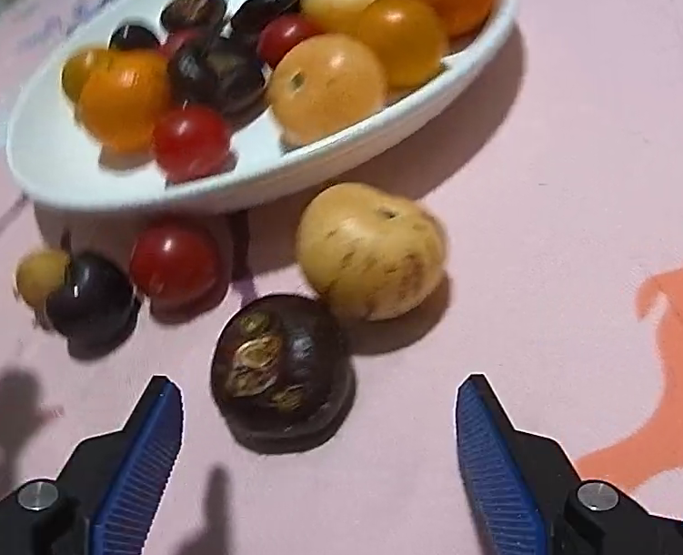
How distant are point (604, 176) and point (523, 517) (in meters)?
0.131

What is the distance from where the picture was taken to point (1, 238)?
9.78 inches

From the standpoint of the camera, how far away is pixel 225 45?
0.724ft

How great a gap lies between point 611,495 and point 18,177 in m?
0.227

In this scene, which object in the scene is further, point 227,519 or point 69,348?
point 69,348

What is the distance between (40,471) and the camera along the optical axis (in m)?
0.158

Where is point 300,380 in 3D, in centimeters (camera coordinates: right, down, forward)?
(-1.0, 2.6, 13.7)

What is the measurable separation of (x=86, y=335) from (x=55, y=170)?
0.326 ft

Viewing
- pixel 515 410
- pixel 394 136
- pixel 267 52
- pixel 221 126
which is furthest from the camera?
pixel 267 52

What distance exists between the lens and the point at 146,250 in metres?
0.171

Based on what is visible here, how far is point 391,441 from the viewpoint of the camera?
0.457 ft

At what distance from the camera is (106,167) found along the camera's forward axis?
0.238 metres

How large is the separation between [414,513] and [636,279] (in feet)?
0.293

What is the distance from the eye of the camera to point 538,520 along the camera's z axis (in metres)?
0.076

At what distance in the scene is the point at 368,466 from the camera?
0.448 ft

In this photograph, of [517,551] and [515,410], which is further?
[515,410]

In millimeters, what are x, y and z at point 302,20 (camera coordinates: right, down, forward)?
(-17, -112, 225)

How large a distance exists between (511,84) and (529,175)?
55mm

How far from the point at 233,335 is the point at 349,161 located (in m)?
0.067

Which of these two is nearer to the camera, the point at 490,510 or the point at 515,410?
the point at 490,510

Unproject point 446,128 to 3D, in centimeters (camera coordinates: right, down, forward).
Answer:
(4.0, -5.6, 20.7)

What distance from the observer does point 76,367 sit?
0.182 m

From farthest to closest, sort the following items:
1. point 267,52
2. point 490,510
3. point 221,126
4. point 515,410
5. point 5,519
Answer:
point 267,52
point 221,126
point 515,410
point 490,510
point 5,519
